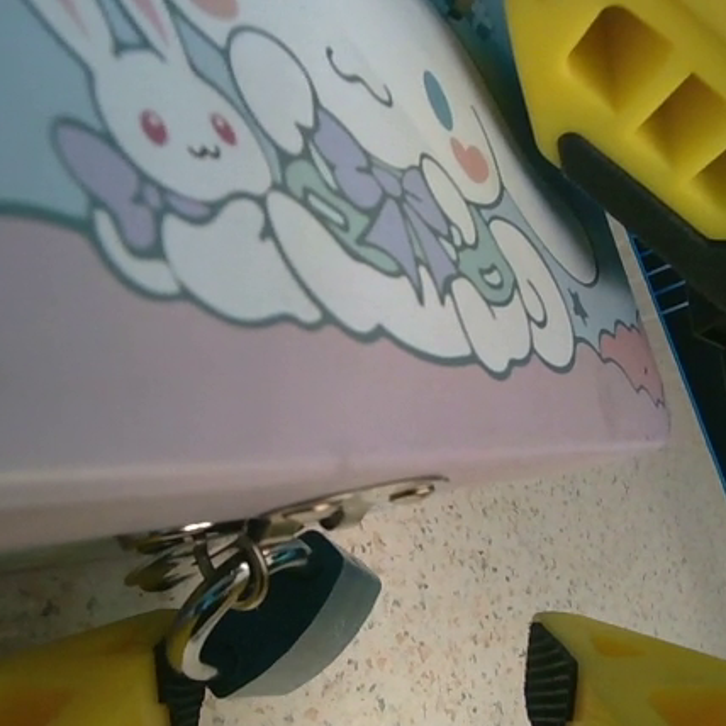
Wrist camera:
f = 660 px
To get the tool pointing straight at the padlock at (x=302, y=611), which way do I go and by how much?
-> 0.008 m left, 0.007 m up
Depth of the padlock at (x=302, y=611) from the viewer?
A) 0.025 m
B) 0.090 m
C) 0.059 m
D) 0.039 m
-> B
